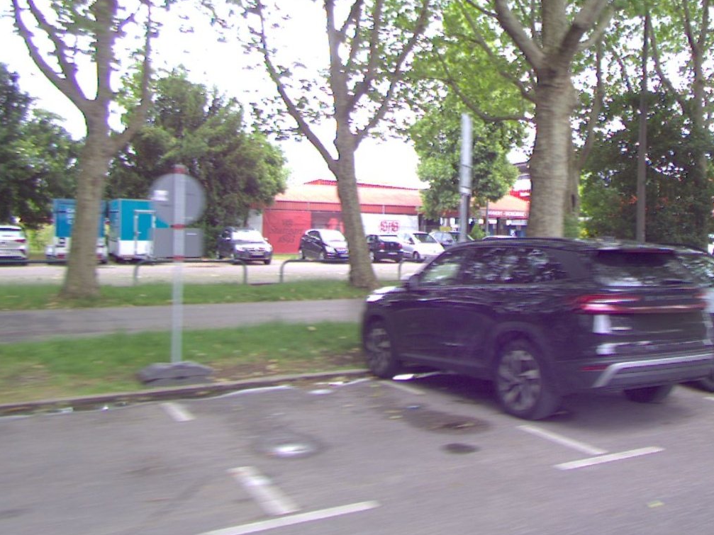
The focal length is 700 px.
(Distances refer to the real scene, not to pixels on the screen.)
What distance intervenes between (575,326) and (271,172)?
35293 mm

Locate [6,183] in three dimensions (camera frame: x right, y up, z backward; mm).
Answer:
(-15046, 3545, -31746)

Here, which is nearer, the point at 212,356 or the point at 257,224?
the point at 212,356

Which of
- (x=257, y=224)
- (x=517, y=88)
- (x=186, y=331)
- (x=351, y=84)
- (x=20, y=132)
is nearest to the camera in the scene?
(x=186, y=331)

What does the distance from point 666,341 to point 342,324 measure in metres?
6.83

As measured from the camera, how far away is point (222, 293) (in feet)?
53.9

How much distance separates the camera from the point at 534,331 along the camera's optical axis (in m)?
6.16

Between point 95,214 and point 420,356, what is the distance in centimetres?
1072

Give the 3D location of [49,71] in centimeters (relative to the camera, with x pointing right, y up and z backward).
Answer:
(-644, 399, -1531)

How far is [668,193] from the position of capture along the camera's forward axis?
930 inches

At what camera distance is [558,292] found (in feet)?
19.4

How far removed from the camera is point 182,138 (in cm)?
3442

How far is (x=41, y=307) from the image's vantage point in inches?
549

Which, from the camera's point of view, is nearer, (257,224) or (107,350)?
(107,350)

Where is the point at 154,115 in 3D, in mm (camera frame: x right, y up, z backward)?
(-9971, 7329, -35679)

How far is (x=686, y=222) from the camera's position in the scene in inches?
932

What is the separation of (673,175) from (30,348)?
22.9m

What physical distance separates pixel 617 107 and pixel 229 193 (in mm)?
20100

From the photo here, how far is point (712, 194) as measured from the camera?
2467 centimetres

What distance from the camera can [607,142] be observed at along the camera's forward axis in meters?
24.7

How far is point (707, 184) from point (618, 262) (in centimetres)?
1997

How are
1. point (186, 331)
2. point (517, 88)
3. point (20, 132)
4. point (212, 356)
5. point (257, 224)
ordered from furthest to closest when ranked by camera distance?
point (257, 224), point (20, 132), point (517, 88), point (186, 331), point (212, 356)
